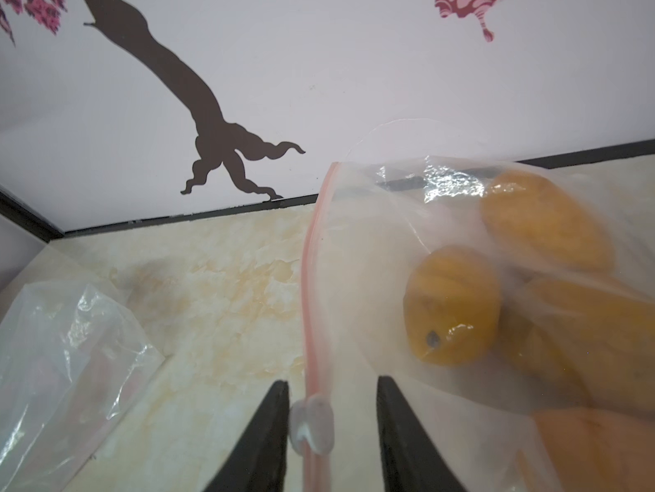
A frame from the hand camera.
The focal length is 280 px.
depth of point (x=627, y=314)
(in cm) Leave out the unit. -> 15.8
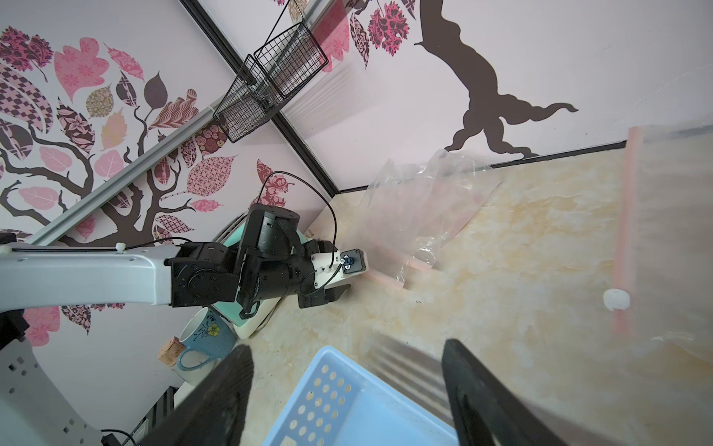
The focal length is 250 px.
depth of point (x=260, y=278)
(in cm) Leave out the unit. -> 35.7
